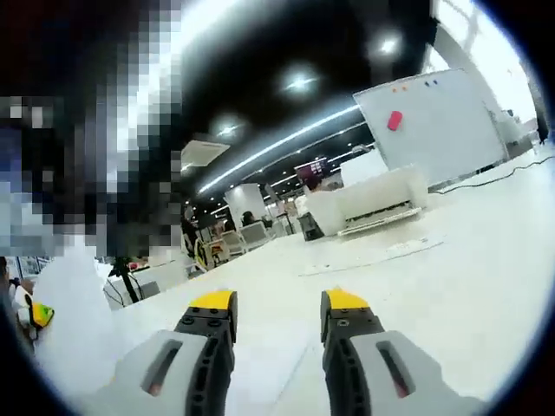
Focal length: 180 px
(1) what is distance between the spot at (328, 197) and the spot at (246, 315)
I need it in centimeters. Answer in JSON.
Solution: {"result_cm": 43.5}
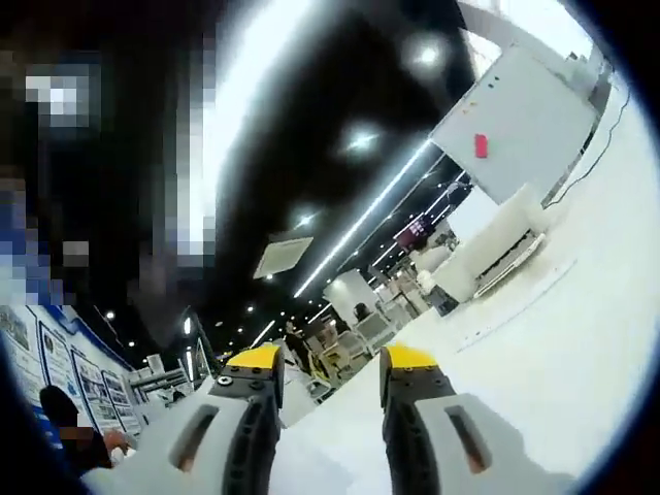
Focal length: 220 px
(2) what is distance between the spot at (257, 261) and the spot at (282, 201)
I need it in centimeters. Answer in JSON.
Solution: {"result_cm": 107.9}
